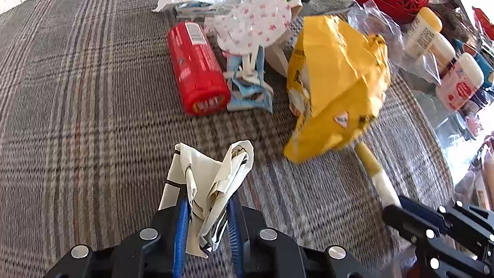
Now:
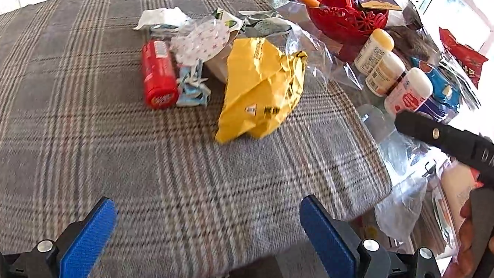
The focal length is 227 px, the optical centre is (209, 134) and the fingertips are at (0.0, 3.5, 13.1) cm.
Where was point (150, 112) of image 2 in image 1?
[191, 123]
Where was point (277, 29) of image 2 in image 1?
[336, 5]
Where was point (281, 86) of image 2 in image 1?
[377, 86]
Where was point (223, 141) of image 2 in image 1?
[297, 160]
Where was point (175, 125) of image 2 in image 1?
[228, 140]
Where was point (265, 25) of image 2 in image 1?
[321, 0]
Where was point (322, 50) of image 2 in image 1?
[396, 33]
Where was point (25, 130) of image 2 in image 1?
[23, 158]
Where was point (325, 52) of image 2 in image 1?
[399, 35]
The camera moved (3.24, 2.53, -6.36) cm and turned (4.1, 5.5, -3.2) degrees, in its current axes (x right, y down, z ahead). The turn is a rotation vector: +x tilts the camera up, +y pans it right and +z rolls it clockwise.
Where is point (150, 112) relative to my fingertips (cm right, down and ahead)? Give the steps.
Same point in image 1: (191, 123)
Lens distortion: small
With the camera's turn undone = (191, 123) rotated by (-4.1, -5.5, 3.2) degrees = (169, 138)
Parallax in y = 138 − 112 = 26 px
Pixels from centre = 138 − 134 = 4 px
Depth = (focal length × move down − pixels from centre × move ahead) / parallax = (227 × 2.53 − 4 × (-6.36)) / 26 = (574.31 − (-25.44)) / 26 = 599.75 / 26 = 23.1 cm
Right of the camera = (x − centre x) × depth / focal length = (150 − 209) × 23.1 / 227 = -6.0 cm
Down from the camera = (y − centre y) × depth / focal length = (112 − 134) × 23.1 / 227 = -2.2 cm
From the fingertips = (right, down, depth) − fingertips = (-6.0, -2.2, 23.1) − (0.0, 3.5, 13.1) = (-6.0, -5.7, 10.0) cm
Is that point where the fingertips would close? no
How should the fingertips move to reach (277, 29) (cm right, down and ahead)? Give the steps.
Same point in image 1: (336, 5)
Lens distortion: too large to triangulate
Depth by eye ≈ 26.5 cm
Right of the camera ≈ 8.8 cm
Down from the camera ≈ -13.8 cm
From the fingertips = (right, down, depth) − fingertips = (8.8, -13.8, 26.5) − (0.0, 3.5, 13.1) = (8.8, -17.3, 13.4) cm
Is that point where the fingertips would close? no
